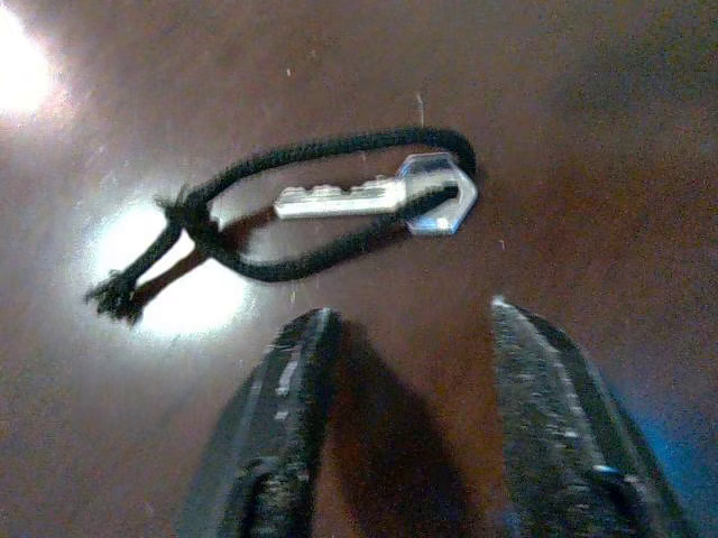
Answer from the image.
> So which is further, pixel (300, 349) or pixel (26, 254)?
pixel (26, 254)
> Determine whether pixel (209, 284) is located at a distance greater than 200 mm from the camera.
No
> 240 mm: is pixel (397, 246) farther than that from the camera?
No
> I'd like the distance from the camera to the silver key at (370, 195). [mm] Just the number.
133
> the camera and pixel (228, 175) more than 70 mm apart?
Yes
